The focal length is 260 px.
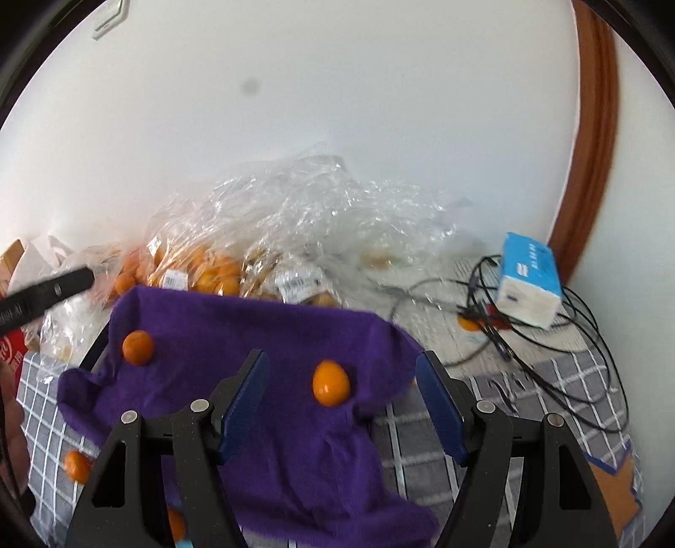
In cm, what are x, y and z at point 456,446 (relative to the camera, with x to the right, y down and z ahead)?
(3.4, 4.8, 6.2)

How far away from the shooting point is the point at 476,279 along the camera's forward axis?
0.330 m

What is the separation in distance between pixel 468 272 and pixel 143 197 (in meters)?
0.550

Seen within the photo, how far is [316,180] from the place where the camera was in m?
0.311

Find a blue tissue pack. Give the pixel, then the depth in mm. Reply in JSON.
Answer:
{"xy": [530, 280], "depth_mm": 256}

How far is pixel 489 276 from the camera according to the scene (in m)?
0.351

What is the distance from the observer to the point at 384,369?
0.686ft

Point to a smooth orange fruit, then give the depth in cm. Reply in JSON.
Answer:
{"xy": [331, 382], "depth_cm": 20.0}

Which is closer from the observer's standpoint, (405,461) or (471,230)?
(405,461)

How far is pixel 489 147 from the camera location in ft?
0.969

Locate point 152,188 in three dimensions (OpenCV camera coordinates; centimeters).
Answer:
(-31.1, -16.3, 32.0)

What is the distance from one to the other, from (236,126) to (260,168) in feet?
0.240

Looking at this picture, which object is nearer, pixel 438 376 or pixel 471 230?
pixel 438 376

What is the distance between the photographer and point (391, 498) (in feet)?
0.424

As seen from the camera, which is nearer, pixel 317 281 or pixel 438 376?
pixel 438 376

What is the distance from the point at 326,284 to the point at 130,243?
1.364ft

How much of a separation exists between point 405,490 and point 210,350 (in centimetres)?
23.1

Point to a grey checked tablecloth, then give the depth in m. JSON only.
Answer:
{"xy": [551, 375], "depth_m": 0.215}

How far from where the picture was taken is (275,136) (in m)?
0.294

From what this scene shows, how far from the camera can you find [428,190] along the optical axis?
1.130ft
